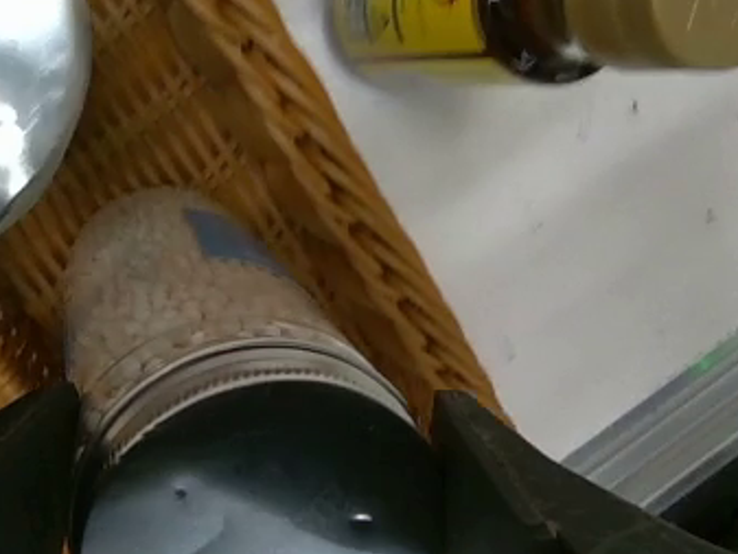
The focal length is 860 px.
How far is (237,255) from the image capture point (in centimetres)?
18.1

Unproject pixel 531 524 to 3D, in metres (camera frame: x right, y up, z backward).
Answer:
(0.016, -0.025, -0.087)

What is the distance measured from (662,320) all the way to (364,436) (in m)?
0.24

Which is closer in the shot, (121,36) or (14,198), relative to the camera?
(14,198)

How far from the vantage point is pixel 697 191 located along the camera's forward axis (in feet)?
1.09

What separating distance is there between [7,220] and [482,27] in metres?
0.11

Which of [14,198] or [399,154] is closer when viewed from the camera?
[14,198]

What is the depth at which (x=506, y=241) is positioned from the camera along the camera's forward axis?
0.31 m

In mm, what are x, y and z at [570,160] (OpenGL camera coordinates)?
(70, 40, -310)

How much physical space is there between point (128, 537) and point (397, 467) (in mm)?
40

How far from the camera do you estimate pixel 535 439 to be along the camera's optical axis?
1.103ft

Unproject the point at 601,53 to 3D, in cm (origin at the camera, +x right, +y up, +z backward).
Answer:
(4.0, 3.9, -15.5)

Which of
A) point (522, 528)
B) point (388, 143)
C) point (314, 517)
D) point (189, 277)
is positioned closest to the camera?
point (522, 528)

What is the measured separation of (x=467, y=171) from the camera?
0.978 feet

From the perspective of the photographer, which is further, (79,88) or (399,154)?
(399,154)

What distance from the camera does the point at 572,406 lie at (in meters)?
0.34

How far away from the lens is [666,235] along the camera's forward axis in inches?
13.05

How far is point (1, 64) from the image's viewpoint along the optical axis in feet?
0.33

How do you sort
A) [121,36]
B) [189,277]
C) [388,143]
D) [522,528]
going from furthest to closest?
1. [388,143]
2. [121,36]
3. [189,277]
4. [522,528]

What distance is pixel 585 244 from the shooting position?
12.64 inches

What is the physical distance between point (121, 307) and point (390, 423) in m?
0.07

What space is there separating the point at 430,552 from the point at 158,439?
0.05 metres
